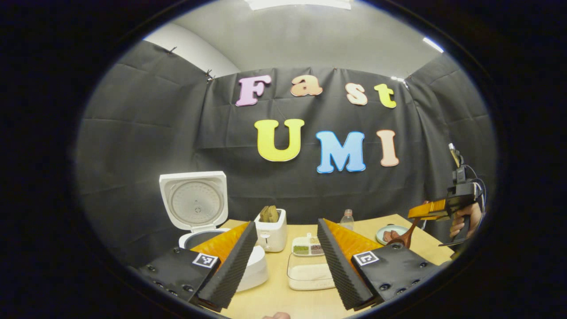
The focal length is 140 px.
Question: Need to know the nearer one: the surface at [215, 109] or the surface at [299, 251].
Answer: The surface at [299, 251], by the look of it.

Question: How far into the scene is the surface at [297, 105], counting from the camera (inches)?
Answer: It's about 38.3 in away.

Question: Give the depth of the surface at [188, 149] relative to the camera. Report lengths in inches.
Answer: It's roughly 36.1 in from the lens.

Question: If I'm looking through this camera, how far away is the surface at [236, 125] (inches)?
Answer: It's roughly 39.8 in from the lens.

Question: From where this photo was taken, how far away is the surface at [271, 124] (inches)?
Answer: Roughly 38.3 in.

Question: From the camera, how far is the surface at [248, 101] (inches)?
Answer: 40.2 in, roughly.

